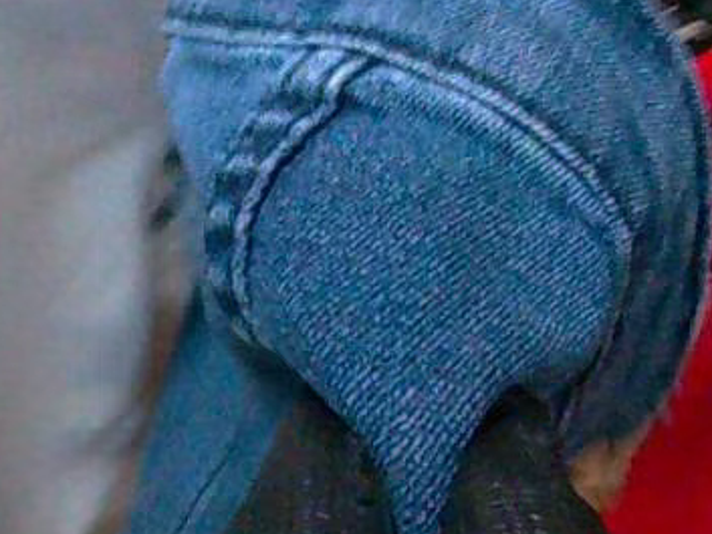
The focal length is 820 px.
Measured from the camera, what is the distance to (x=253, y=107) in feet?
0.335

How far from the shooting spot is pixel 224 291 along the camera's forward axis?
9.6cm

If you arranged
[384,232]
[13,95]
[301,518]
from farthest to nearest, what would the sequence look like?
1. [13,95]
2. [384,232]
3. [301,518]

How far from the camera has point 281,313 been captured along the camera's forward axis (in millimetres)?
89

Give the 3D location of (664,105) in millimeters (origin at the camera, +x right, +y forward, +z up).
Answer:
(37, 99, 19)

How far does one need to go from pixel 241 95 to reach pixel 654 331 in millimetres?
63

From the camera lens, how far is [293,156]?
9.6 centimetres

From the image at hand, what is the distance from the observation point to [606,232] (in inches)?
3.74

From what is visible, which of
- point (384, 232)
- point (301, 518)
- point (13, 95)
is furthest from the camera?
point (13, 95)

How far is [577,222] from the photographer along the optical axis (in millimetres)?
93

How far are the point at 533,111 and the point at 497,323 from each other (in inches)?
1.02

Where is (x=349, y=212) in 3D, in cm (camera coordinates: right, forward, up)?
(-0.1, 9.0, 0.6)

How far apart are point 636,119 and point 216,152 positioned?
0.166 ft

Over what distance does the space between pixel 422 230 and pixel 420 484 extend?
0.089 ft

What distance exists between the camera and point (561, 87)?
97 mm

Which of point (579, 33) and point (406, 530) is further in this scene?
point (579, 33)

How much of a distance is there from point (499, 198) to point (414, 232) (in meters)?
0.010

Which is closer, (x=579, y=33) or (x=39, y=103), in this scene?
(x=579, y=33)

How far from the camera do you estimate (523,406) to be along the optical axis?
0.277ft

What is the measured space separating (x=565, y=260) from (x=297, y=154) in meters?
0.033

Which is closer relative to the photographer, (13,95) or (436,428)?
(436,428)

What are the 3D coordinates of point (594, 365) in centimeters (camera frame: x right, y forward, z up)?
(2.9, 10.0, -1.2)

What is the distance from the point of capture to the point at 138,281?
9.40 inches
